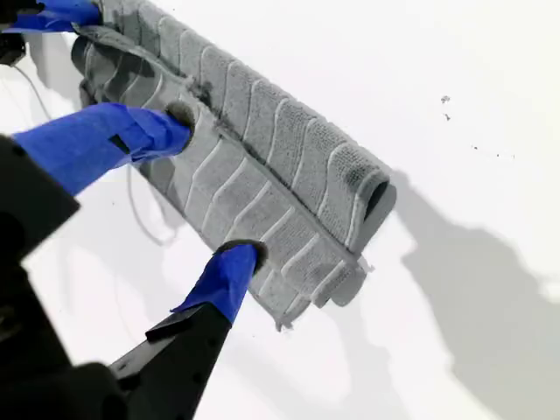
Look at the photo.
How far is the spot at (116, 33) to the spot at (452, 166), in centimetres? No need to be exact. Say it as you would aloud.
twenty-six centimetres
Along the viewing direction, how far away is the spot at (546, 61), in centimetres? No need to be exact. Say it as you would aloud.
fifteen centimetres
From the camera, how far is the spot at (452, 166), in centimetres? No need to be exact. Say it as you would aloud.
nineteen centimetres
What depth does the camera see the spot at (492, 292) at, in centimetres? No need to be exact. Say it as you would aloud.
nineteen centimetres
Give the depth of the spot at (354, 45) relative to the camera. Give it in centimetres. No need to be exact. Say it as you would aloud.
twenty centimetres
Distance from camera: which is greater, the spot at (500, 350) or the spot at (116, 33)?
the spot at (116, 33)
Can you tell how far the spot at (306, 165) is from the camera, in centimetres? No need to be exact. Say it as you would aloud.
twenty-two centimetres
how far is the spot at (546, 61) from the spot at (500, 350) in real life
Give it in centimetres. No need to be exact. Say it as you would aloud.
thirteen centimetres
